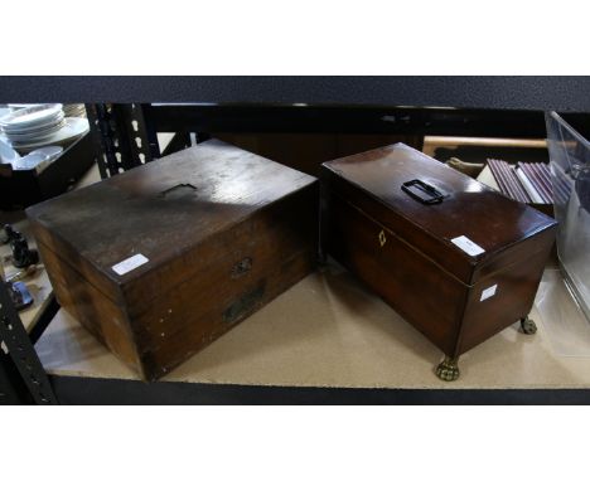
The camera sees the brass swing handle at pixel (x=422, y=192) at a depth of 106 centimeters.
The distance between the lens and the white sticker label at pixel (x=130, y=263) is 94 centimeters.
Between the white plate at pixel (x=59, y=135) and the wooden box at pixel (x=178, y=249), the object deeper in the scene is the white plate.
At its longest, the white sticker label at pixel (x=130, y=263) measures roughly 5 centimeters.
